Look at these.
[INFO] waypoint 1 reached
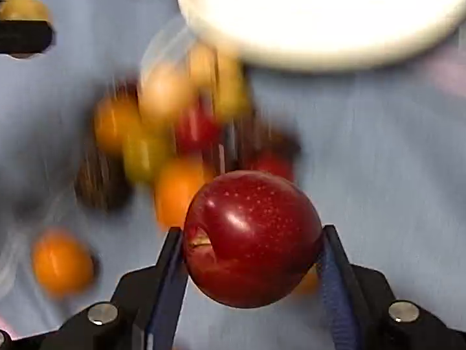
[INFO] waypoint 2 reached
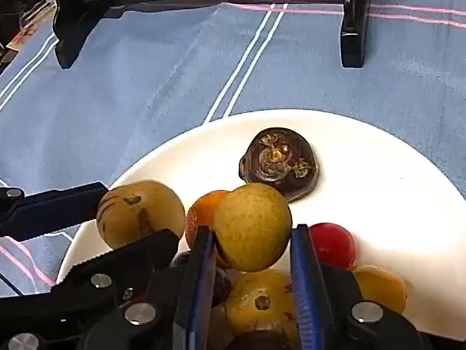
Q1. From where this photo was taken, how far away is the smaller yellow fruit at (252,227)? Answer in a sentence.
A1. The camera depth at the smaller yellow fruit at (252,227) is 11.4 cm.

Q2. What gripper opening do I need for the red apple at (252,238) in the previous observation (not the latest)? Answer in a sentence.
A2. The width across the red apple at (252,238) in the previous observation (not the latest) works out to 3.7 cm.

